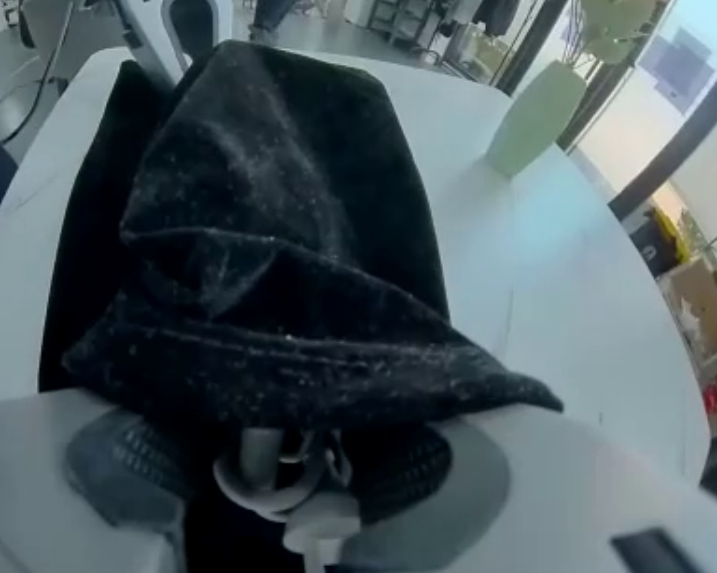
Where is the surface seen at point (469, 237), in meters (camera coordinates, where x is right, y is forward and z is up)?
(0.087, 0.219, 0.035)

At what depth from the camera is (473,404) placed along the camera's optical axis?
7.8 cm

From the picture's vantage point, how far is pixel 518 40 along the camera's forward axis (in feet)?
6.795

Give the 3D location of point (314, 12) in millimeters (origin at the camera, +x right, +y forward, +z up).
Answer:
(-377, 2618, 3570)

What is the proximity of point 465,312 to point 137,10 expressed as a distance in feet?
0.960

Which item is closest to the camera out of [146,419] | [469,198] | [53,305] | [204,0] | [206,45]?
[146,419]

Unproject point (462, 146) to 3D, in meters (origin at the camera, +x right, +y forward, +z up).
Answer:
(0.121, 0.289, 0.148)

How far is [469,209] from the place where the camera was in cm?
23.7

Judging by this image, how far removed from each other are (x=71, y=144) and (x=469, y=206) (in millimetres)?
328

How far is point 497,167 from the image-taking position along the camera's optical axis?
11.20 inches

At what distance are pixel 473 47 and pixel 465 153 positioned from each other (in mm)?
3502

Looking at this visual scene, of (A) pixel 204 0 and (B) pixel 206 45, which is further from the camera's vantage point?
(B) pixel 206 45

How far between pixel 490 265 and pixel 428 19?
3.566 m

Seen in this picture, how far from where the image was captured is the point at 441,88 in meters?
0.367

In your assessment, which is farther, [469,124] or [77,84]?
[469,124]

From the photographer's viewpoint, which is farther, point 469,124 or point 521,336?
point 469,124

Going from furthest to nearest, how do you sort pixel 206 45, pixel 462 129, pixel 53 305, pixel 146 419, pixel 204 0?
pixel 462 129 > pixel 206 45 > pixel 204 0 > pixel 53 305 > pixel 146 419

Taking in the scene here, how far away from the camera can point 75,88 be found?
136 mm

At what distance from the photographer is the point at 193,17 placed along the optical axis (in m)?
0.132

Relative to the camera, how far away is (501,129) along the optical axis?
0.267 m

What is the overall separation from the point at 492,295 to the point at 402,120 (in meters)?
0.199

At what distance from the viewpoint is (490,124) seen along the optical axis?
357mm

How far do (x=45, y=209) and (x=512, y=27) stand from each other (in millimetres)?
3607
